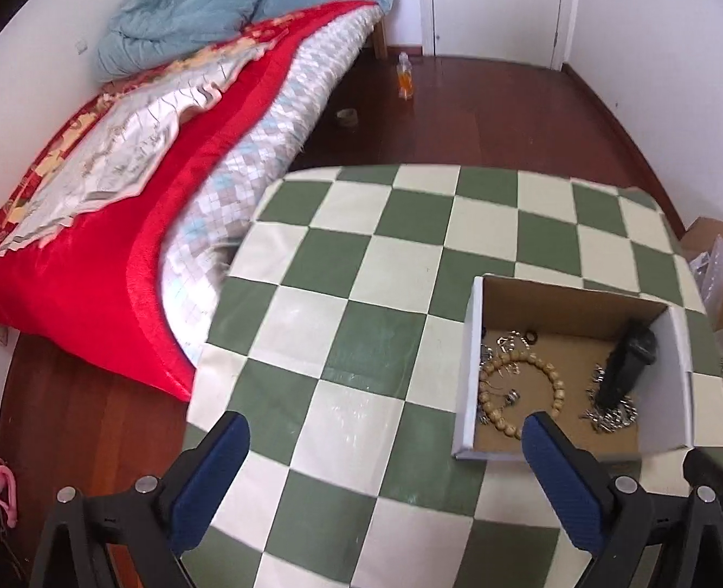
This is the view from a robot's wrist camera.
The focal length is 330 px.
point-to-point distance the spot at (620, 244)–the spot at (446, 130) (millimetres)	1047
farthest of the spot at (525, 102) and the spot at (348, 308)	spot at (525, 102)
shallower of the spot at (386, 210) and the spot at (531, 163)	spot at (386, 210)
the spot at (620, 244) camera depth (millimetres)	294
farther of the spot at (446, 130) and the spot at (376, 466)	spot at (446, 130)
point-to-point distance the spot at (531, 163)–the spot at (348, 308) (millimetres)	1062
